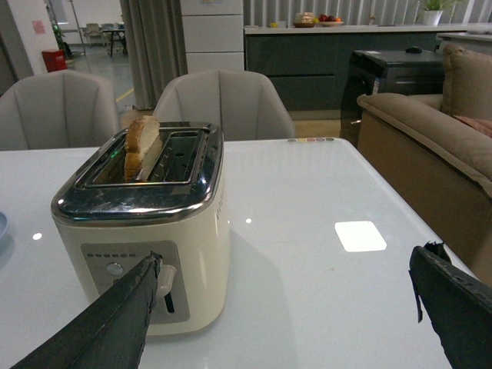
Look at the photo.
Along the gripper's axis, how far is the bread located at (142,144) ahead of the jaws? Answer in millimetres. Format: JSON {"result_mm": 243}
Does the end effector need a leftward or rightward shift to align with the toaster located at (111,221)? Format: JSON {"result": "left"}
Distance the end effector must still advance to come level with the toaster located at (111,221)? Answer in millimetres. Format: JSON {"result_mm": 124}
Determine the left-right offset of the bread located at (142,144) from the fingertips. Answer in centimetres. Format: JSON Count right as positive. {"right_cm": -12.5}
